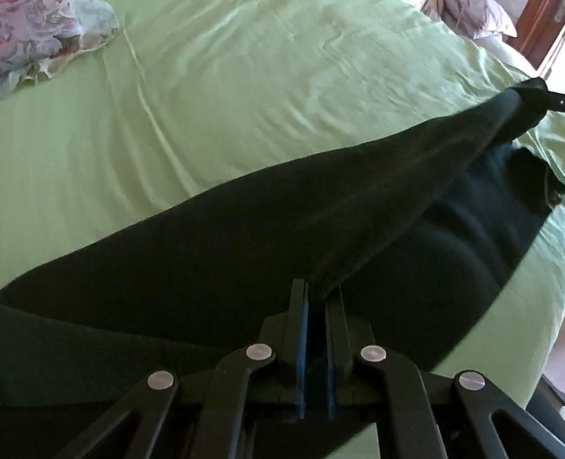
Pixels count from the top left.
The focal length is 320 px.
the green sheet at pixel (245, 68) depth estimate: 0.293 m
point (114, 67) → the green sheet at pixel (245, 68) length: 0.148 m
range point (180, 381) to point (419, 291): 0.157 m
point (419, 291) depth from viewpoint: 0.183 m
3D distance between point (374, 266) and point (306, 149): 0.110 m
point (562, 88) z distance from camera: 1.224 m
